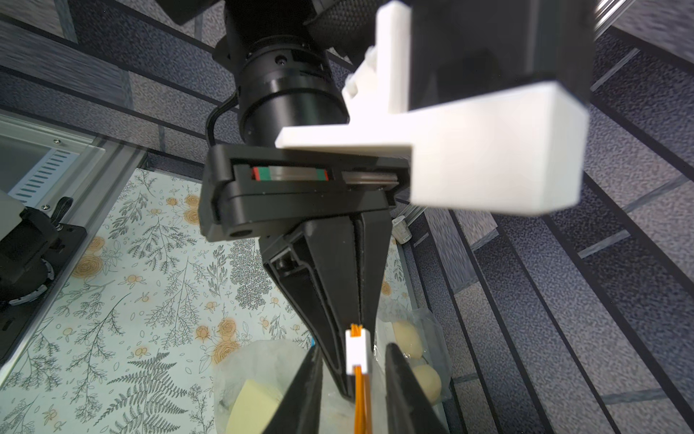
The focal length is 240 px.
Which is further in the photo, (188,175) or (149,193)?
(188,175)

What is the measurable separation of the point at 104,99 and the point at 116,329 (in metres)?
0.41

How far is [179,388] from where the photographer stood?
0.37 m

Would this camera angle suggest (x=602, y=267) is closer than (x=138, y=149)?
Yes

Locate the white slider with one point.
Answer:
(357, 351)

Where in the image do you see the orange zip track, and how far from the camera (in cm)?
(360, 398), 8.8 cm

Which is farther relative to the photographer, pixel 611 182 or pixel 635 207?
pixel 611 182

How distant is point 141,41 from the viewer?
408mm

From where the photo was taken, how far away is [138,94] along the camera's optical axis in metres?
0.47

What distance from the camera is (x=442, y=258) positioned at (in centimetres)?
68.5

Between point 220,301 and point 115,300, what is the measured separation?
0.501 feet

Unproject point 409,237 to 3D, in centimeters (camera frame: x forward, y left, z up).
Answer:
(80.3, -19.5, -5.8)

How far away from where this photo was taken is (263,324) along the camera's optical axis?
1.570 feet

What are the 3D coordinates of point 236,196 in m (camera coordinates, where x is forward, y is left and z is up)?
(0.081, 0.038, 0.007)

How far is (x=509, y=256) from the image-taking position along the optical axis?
52.9 cm

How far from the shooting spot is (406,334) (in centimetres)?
54.8

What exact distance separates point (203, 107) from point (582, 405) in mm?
847

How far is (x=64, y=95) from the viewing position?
459 mm

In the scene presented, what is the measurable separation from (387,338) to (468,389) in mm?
223
